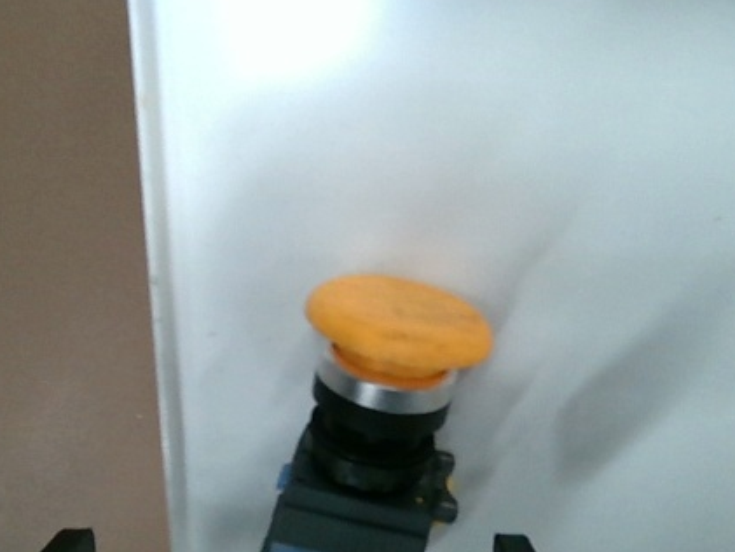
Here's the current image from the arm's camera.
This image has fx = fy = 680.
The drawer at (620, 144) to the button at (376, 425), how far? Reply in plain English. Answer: Approximately 8.0 centimeters.
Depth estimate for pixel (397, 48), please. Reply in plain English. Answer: Maybe 14.5 centimeters.
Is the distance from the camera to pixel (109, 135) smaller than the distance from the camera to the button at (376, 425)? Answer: Nope
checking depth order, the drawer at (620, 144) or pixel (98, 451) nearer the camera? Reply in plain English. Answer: The drawer at (620, 144) is closest.
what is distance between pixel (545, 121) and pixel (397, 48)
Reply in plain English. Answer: Somewhere around 3.5 centimeters.
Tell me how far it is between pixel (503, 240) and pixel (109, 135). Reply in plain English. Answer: Estimated: 28.0 centimeters.
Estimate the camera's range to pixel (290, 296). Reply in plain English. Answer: Roughly 16.6 centimeters.
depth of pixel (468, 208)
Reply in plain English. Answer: Maybe 15.3 centimeters.
